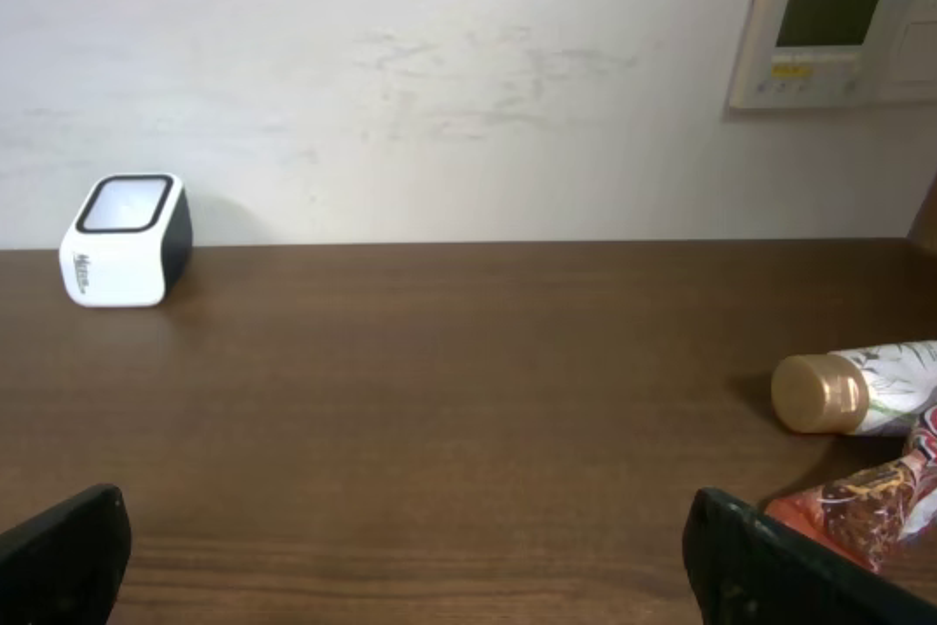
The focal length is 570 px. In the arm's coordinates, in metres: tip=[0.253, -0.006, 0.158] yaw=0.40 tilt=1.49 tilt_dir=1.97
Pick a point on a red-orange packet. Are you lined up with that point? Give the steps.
Red-orange packet: pixel (868, 510)
Going straight down, the gripper lands: below the image
Gap right in the image ~ 0.221 m
Gap up in the image ~ 0.126 m
Image right, in the arm's axes = (cos(yaw), sin(yaw)) = (cos(0.40), sin(0.40)) = (0.921, 0.389)
Image up, in the arm's axes = (-sin(yaw), cos(yaw)) = (-0.389, 0.921)
Move = gap right * image right + gap up * image up = 0.221 * (0.921, 0.389) + 0.126 * (-0.389, 0.921) = (0.155, 0.202) m
New position = tip + move = (0.253, -0.006) + (0.155, 0.202) = (0.408, 0.196) m
Distance to move = sqrt(0.155**2 + 0.202**2) = 0.255 m
Lined up (within 0.02 m)? 0.255 >= 0.02, so no
